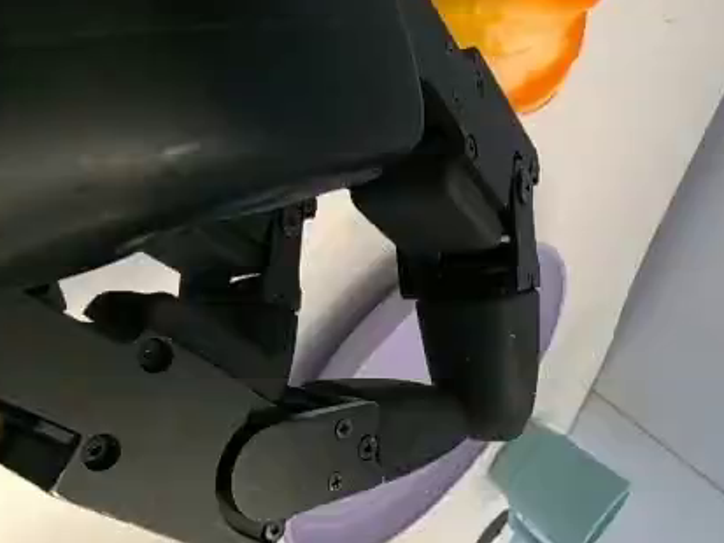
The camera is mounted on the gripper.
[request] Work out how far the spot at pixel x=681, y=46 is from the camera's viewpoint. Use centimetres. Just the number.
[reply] 39.9
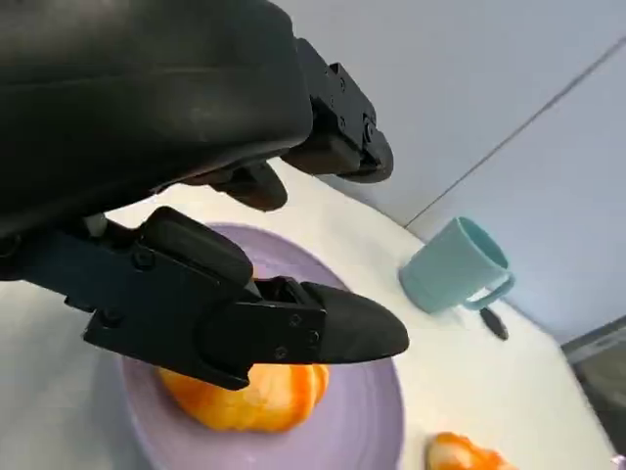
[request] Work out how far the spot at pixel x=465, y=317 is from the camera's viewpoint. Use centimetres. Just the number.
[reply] 51.2
